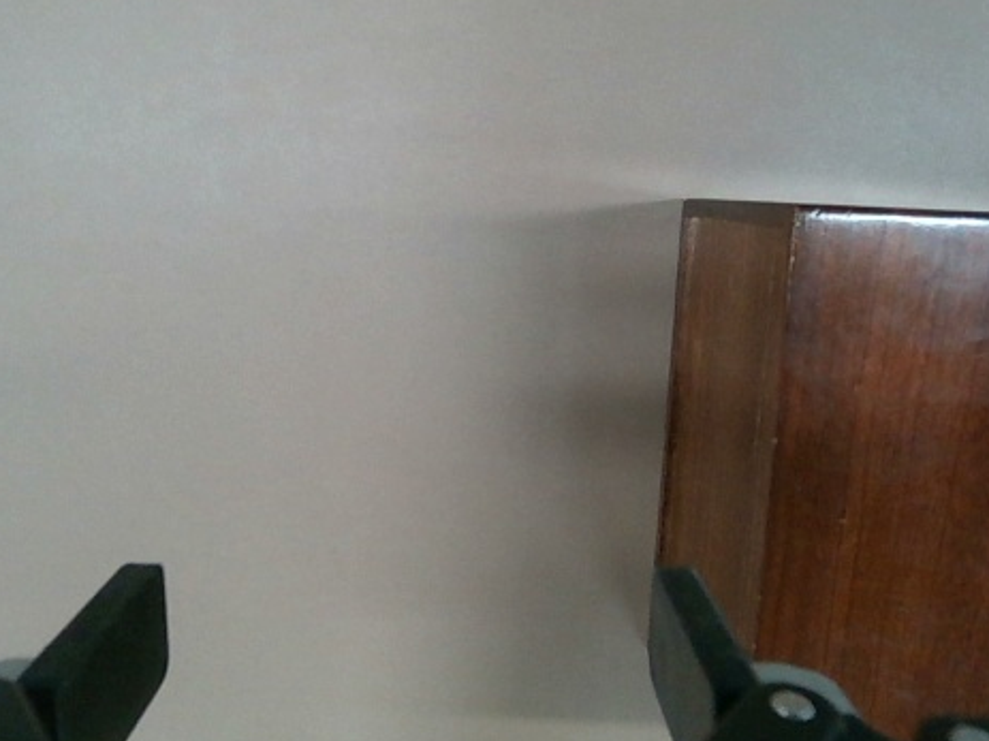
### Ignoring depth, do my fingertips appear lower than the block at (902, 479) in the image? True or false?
true

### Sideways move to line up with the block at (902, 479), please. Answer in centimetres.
right 22.3 centimetres

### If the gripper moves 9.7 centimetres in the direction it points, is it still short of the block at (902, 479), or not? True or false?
true

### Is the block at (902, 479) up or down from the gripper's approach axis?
down

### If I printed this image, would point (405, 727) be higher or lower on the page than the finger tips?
lower

